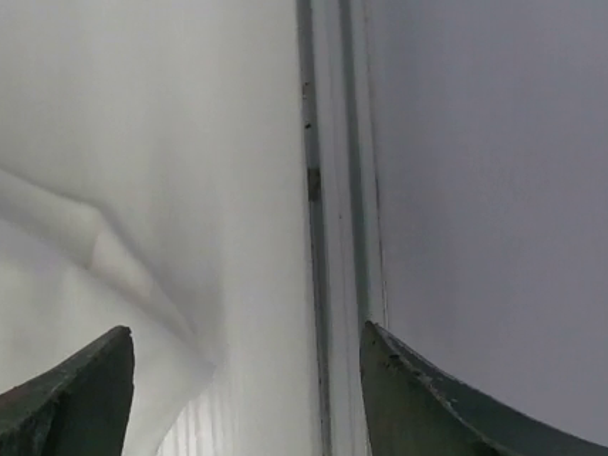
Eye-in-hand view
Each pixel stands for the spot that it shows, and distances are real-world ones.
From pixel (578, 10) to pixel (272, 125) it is 5.9 inches.
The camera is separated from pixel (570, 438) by 3.1 inches.
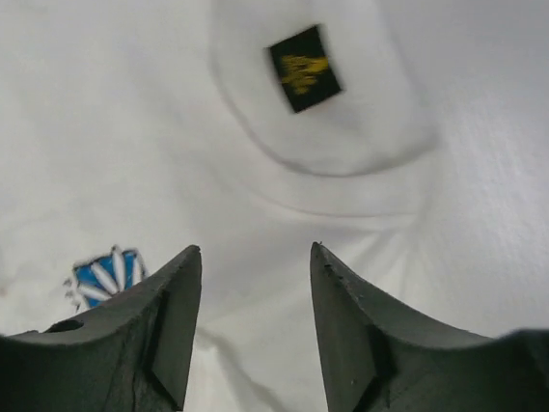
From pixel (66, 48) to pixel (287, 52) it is 6.1 inches.
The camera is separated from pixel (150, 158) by 9.8 inches.
